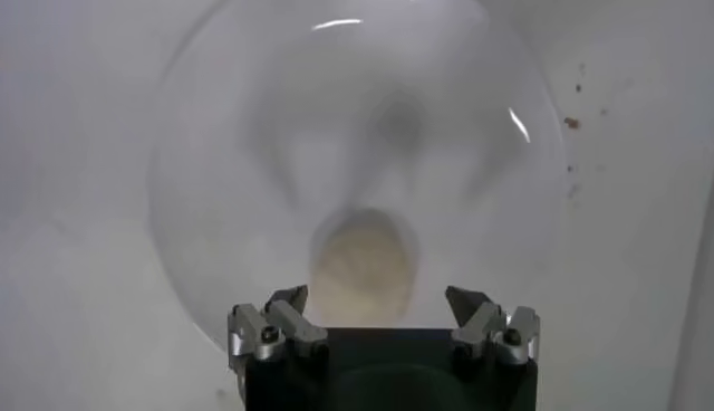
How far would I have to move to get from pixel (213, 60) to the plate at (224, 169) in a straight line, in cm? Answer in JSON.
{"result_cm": 7.6}
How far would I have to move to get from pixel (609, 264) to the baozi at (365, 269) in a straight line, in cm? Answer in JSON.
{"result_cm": 21.9}
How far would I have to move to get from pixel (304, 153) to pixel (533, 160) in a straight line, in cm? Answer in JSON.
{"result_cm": 18.4}
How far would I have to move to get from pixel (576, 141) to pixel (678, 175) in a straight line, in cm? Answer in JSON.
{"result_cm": 10.4}
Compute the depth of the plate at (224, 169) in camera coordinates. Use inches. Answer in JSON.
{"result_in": 10.8}
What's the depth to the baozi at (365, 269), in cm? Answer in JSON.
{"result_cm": 29.2}
